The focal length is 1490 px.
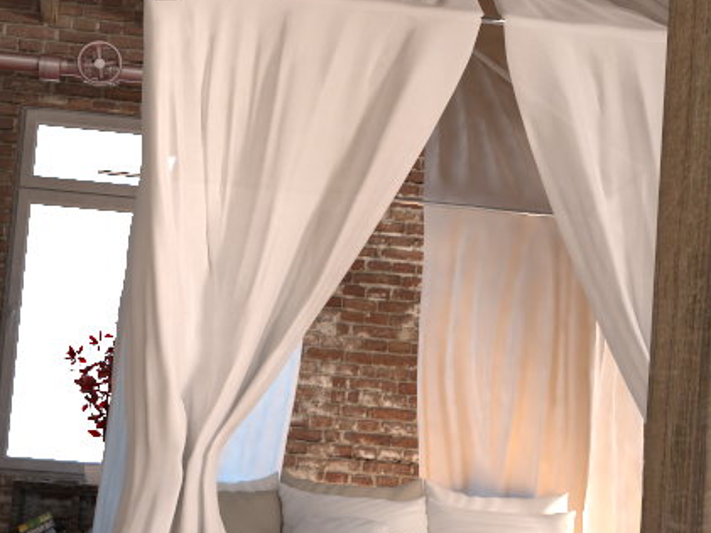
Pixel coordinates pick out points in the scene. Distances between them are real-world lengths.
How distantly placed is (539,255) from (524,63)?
91.1 inches

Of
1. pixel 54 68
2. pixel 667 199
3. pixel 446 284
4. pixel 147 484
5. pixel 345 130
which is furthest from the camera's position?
pixel 54 68

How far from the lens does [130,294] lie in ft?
12.7

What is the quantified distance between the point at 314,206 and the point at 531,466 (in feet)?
8.29

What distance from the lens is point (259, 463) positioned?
5.93m

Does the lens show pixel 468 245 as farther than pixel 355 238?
Yes

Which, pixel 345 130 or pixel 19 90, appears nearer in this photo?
pixel 345 130

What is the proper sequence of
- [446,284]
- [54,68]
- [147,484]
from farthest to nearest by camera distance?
1. [54,68]
2. [446,284]
3. [147,484]

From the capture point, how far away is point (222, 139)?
3.86 meters

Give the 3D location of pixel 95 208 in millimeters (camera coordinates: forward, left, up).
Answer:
(7368, 1281, 282)

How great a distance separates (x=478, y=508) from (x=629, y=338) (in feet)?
7.22

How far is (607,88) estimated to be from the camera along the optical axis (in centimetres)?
398

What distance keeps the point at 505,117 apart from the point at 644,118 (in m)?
1.81

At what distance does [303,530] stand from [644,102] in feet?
7.56

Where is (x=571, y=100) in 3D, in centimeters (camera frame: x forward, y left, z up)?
(392, -56, 43)

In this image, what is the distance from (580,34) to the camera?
13.0 feet

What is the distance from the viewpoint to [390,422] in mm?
7293

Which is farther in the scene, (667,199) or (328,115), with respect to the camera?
(328,115)

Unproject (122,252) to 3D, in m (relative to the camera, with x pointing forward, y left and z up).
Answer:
(7.36, 1.15, 0.07)

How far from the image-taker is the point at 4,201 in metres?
7.23

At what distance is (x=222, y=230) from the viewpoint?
383 cm

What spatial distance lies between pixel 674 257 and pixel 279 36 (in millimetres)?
1785

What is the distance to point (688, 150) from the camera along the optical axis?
7.61 feet
